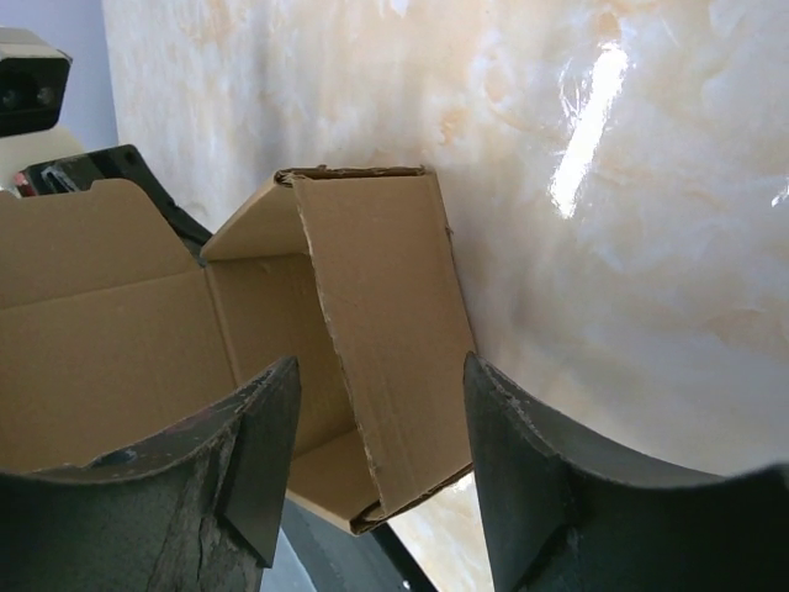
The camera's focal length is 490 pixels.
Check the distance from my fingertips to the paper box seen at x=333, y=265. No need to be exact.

around 0.03 m

